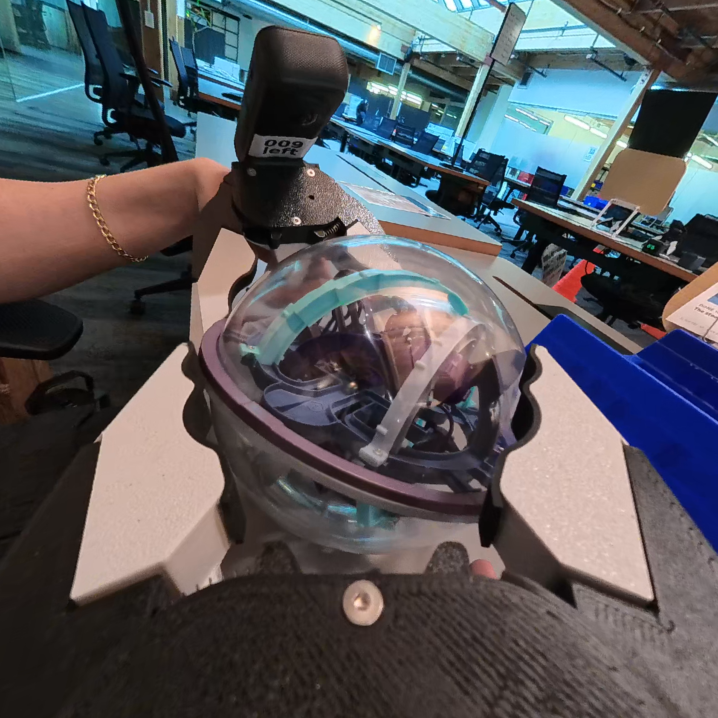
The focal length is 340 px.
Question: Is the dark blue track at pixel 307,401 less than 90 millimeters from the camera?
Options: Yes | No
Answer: No

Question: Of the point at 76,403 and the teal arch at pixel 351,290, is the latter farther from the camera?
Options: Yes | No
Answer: No

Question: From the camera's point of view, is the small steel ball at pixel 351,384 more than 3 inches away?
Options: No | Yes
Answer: Yes

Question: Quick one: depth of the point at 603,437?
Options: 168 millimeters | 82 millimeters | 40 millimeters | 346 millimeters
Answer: 82 millimeters

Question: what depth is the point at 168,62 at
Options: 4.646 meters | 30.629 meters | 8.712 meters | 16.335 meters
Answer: 4.646 meters

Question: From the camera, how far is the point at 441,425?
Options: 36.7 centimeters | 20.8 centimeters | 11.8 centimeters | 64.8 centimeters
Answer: 11.8 centimeters

